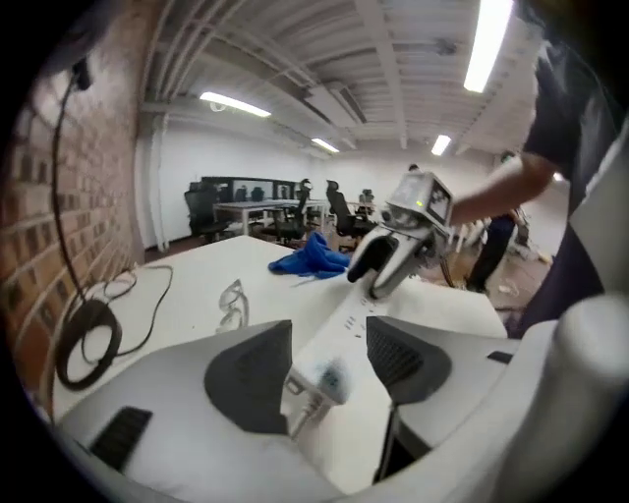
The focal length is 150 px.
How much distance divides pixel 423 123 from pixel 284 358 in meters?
4.524

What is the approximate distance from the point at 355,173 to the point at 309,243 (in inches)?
200.21

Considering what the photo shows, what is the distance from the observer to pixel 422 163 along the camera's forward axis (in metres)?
3.752

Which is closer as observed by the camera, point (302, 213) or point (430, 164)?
point (302, 213)

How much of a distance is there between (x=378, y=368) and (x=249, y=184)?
15.095ft

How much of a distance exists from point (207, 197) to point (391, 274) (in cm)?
315.0

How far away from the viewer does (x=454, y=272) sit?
1905 mm

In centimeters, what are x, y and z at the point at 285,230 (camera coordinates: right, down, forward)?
(-54.8, -20.2, 193.6)

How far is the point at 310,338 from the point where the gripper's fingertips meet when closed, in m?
0.090

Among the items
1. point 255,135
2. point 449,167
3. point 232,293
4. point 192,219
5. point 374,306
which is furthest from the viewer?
point 449,167

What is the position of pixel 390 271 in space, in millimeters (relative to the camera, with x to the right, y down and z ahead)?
(81, 33, 176)

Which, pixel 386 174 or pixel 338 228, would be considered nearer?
pixel 338 228

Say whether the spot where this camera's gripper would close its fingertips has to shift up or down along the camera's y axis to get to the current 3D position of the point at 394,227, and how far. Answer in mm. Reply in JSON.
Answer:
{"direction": "up", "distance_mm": 82}

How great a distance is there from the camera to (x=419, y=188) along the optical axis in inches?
6.86

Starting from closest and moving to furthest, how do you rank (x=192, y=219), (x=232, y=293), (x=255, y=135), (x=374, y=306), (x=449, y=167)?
1. (x=374, y=306)
2. (x=232, y=293)
3. (x=192, y=219)
4. (x=255, y=135)
5. (x=449, y=167)

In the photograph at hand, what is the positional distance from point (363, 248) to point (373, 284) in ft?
0.285

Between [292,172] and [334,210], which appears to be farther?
[292,172]

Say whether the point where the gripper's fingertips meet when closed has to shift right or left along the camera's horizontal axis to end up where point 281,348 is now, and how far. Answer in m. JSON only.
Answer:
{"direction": "left", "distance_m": 0.040}

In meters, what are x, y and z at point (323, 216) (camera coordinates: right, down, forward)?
(-0.067, -0.756, 3.835)

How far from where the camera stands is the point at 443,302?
221mm

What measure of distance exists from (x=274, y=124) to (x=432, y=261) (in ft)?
14.756

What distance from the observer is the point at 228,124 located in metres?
2.239

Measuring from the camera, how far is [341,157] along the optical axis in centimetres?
472.2

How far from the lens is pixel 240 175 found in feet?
10.957

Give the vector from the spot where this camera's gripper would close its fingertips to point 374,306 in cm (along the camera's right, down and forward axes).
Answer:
(5.1, 2.0, 5.7)

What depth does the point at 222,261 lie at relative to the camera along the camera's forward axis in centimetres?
34.0

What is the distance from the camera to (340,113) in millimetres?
2384
